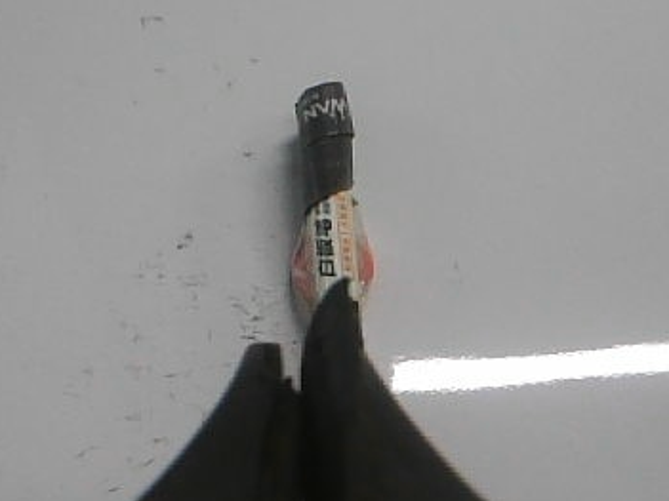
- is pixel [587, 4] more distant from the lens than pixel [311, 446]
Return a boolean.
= True
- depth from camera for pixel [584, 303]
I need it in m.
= 0.348
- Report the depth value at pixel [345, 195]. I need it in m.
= 0.330
